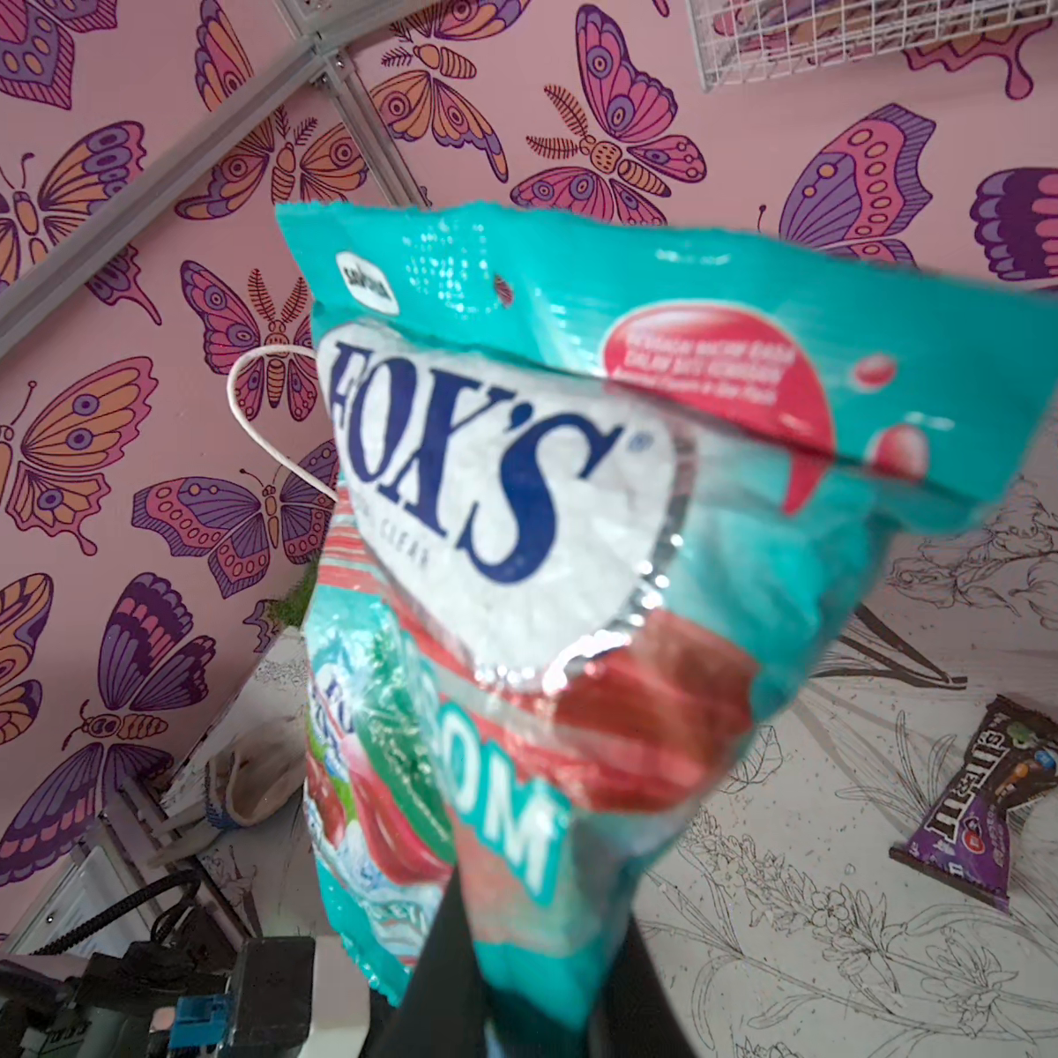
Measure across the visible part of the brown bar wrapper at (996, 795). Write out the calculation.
Actual size ≈ 11.2 cm
Edge pixels: (947, 882), (1043, 714)
Size in pixels = √((1043 - 947)² + (882 - 714)²) = 193 px
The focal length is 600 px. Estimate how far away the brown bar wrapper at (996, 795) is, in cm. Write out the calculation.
Distance = focal length · actual size / size in pixels = 600 · 11.2 / 193 = 34.8 cm
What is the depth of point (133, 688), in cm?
67.9
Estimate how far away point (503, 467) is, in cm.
6.9
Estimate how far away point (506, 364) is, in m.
0.080
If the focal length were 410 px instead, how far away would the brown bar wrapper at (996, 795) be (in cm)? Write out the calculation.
Distance = focal length · actual size / size in pixels = 410 · 11.2 / 193 = 23.8 cm
